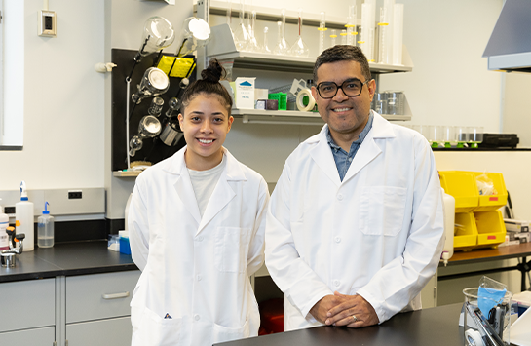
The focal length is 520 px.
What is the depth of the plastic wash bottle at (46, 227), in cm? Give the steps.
Edge pixels: (45, 201), (45, 247)
Real size ~ 23.8 cm
Size in the image = 247 - 201 = 46 px
Distance from the camera = focal length * real size / size in the image = 520 * 23.8 / 46 = 269.0 cm
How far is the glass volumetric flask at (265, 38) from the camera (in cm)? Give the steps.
Edge pixels: (264, 27), (268, 53)
Real size ~ 14.8 cm
Size in the image = sqrt((268 - 264)**2 + (53 - 27)**2) = 26 px
Distance from the camera = focal length * real size / size in the image = 520 * 14.8 / 26 = 296.0 cm
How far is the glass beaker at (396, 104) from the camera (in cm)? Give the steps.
Edge pixels: (396, 91), (396, 115)
Real size ~ 14.5 cm
Size in the image = 115 - 91 = 24 px
Distance from the camera = focal length * real size / size in the image = 520 * 14.5 / 24 = 314.2 cm
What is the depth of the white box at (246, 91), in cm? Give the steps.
Edge pixels: (245, 77), (245, 109)
Real size ~ 16.7 cm
Size in the image = 109 - 77 = 32 px
Distance from the camera = focal length * real size / size in the image = 520 * 16.7 / 32 = 271.4 cm
